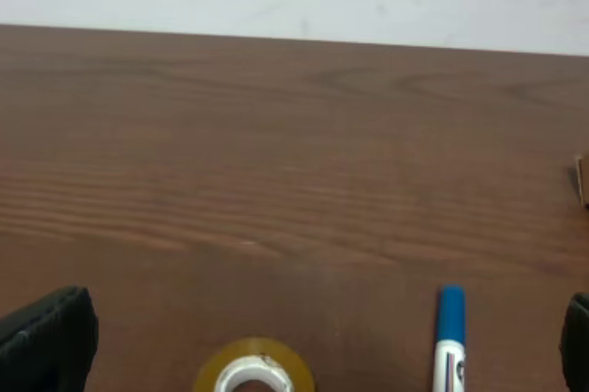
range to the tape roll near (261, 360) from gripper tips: 6 in
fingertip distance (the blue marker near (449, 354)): 7 in
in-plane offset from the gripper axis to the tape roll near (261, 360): left by 1 in and down by 5 in
